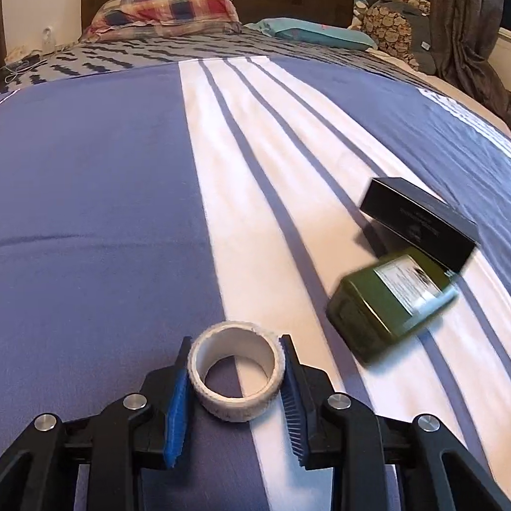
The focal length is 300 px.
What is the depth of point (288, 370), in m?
0.096
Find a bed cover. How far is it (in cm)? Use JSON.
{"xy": [42, 259], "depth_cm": 15.2}
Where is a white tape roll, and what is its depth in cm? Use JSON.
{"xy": [219, 341], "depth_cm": 11.1}
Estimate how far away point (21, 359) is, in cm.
11.2
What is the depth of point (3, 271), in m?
0.144
